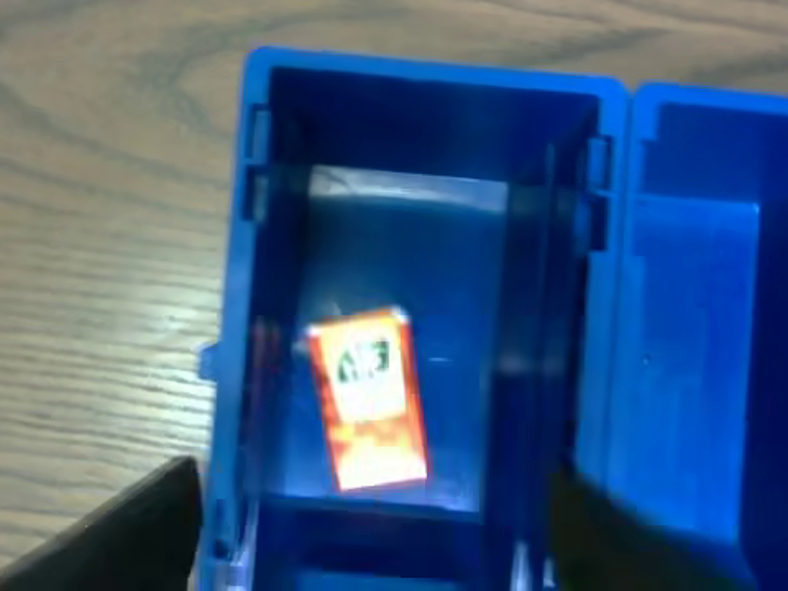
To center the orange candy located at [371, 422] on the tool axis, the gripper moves 2 mm to the left and 43 mm down.
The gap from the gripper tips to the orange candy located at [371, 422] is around 83 mm.
